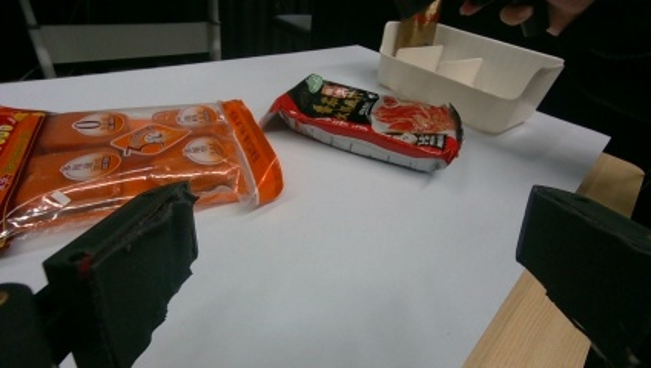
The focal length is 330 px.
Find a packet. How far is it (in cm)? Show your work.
Location: (403, 132)
Edge pixels: (275, 101), (460, 143)
Apparent size = sqrt((460 - 275)**2 + (143 - 101)**2) = 190 px
Actual size ~ 18.9 cm
Distance from the camera = focal length * actual size / apparent size = 330 * 18.9 / 190 = 32.8 cm
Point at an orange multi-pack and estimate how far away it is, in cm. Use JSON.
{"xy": [85, 158], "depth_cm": 23.8}
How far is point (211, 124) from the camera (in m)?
0.307
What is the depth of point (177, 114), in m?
0.309
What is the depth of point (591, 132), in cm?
49.7
